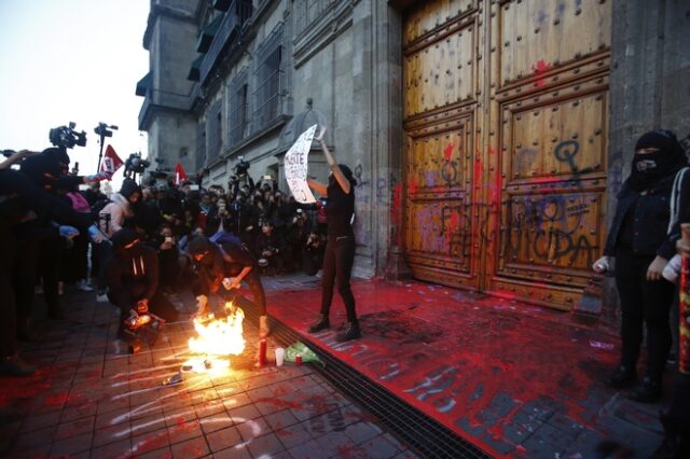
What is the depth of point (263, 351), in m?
3.24
